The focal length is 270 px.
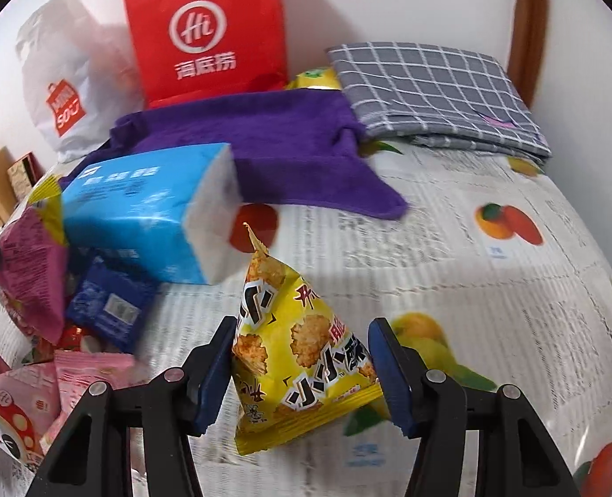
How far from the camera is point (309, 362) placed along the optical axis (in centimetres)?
9.2

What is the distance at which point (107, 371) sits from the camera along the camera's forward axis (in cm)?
10.3

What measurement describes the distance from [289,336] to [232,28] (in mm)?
384

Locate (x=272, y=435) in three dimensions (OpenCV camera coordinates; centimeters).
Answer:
(-1.3, 7.6, 9.2)

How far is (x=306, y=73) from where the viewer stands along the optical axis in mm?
351

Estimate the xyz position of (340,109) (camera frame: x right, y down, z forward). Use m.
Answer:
(0.040, -0.160, 0.282)

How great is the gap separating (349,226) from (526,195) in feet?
0.728

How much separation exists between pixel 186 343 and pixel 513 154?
1.430 feet

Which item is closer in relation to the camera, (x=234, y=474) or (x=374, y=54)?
(x=234, y=474)

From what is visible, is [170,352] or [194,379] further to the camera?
[170,352]

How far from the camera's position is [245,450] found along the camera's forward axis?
87 millimetres

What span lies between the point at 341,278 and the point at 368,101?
0.232 m

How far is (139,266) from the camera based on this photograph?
0.515 feet

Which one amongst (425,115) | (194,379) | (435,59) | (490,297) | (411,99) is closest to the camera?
(194,379)

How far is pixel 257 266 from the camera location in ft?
0.297

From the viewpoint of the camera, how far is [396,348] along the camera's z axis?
85 mm

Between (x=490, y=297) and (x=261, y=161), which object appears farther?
(x=261, y=161)

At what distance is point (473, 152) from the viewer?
0.284 metres

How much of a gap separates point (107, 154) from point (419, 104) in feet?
1.368

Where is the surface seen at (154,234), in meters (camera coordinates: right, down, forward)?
(-0.084, -0.008, 0.134)

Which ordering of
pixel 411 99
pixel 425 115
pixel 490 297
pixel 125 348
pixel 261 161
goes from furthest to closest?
pixel 411 99, pixel 425 115, pixel 261 161, pixel 490 297, pixel 125 348

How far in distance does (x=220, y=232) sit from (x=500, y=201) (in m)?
0.256

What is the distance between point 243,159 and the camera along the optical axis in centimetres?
19.8
